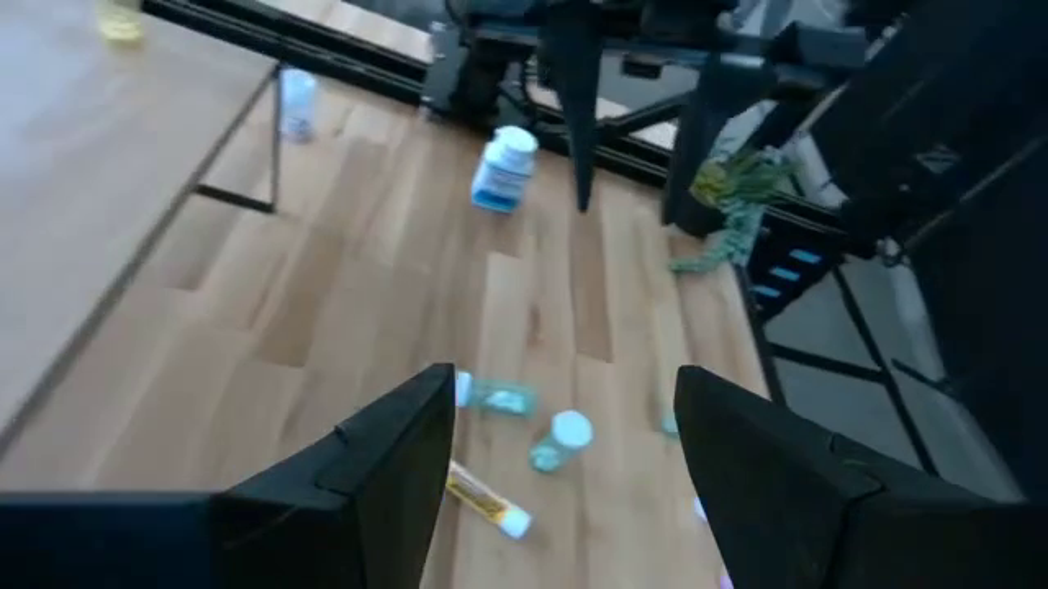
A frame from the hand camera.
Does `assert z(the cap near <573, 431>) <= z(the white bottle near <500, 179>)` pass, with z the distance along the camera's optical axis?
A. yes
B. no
A
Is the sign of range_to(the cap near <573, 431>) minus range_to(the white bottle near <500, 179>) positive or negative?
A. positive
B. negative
B
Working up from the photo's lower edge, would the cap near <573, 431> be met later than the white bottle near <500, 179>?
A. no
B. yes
A
